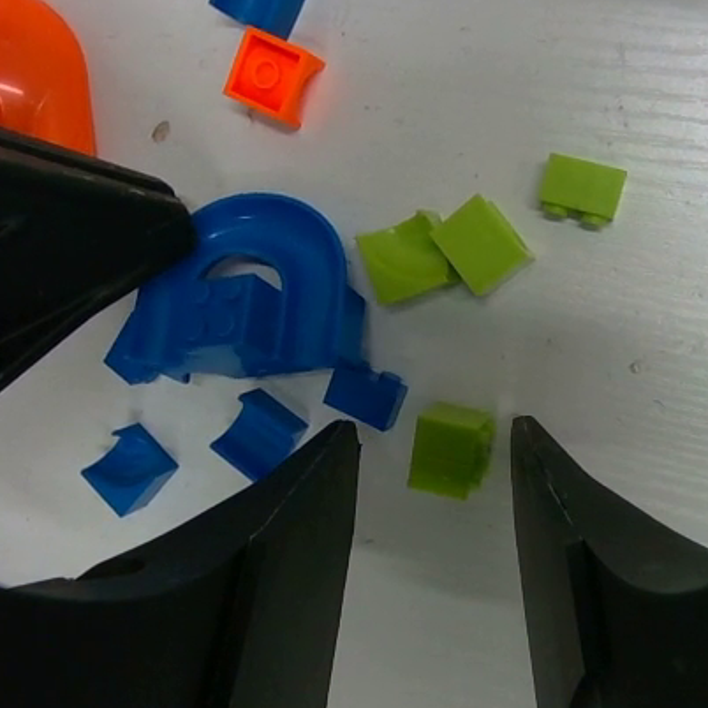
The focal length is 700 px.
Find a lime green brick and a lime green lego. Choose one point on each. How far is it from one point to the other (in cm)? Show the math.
Lime green brick: pixel (578, 187), depth ≈ 13.9 cm
Lime green lego: pixel (479, 242), depth ≈ 13.7 cm
Offset in the image plane ≈ 2.3 cm
Depth offset = 13.9 − 13.7 = 0.2 cm
Distance = √(offset in the image plane² + depth offset²) = √(2.3² + 0.2²) = 2.3 cm
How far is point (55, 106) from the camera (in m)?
0.162
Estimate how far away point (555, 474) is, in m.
0.106
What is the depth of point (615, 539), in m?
0.082
